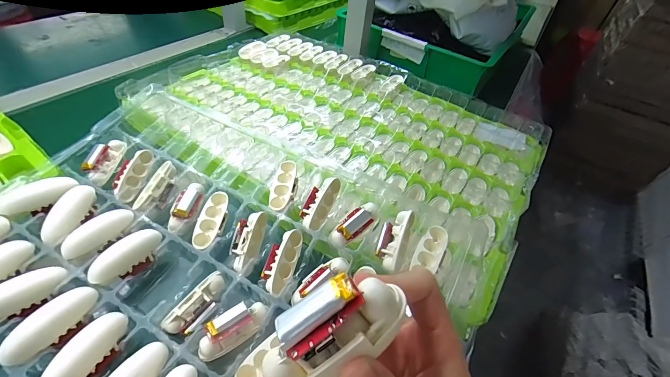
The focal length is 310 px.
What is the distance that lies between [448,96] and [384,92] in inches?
4.65

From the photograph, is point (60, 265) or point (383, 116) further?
point (383, 116)

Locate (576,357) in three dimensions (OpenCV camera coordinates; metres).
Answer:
(0.654, 0.456, 0.850)

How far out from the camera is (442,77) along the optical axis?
661 millimetres

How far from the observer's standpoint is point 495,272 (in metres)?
0.333

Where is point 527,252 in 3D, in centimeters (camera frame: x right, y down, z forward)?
(80.6, 26.7, 131.2)

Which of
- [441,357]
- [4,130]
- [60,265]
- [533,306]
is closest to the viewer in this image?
[441,357]

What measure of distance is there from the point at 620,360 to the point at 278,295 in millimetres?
1021

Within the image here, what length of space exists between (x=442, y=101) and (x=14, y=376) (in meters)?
0.638

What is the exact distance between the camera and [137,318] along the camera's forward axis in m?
0.267

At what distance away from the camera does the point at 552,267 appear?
1243 millimetres

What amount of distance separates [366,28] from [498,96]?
563mm

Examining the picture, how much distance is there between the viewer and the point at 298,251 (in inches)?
12.50

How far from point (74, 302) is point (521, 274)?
60.08 inches

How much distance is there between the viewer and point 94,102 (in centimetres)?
58.3

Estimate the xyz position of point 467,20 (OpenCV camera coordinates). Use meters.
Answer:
(0.279, -0.353, 0.659)

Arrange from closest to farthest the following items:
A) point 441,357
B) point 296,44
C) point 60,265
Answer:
point 441,357 < point 60,265 < point 296,44

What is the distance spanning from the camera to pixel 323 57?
2.095 feet

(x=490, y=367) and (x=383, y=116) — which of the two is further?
(x=490, y=367)

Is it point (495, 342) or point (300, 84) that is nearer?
point (300, 84)

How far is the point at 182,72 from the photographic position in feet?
1.857

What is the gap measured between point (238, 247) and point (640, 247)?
5.249 feet

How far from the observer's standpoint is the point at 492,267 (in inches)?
13.25
